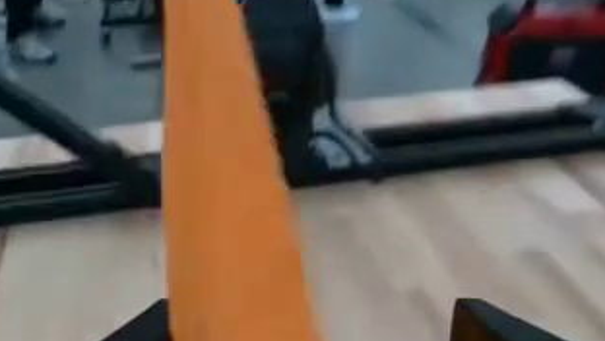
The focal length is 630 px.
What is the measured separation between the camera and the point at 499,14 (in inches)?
102.14

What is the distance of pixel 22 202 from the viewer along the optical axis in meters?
0.553

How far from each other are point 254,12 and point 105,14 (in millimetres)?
3184

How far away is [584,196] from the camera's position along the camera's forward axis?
1.956 feet

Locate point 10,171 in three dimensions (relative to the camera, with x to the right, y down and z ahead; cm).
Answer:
(-28.4, 0.1, 59.2)

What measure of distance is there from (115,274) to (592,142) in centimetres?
49.9

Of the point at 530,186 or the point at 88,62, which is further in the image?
the point at 88,62

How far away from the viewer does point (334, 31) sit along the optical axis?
11.250 ft

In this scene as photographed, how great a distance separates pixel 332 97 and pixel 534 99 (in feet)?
1.096

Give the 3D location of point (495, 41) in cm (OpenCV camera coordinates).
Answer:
(75.3, -50.1, 255.1)

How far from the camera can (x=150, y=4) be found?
345.1cm

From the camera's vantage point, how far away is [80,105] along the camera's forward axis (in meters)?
2.660

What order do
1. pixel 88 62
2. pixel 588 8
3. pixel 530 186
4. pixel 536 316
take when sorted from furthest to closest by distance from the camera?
pixel 88 62 > pixel 588 8 > pixel 530 186 > pixel 536 316

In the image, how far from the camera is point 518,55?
2542 mm

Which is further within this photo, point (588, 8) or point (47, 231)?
point (588, 8)

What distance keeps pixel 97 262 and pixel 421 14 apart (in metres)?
3.384

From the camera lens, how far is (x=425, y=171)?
24.99 inches

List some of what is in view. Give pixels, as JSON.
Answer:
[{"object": "band", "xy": [229, 248]}]
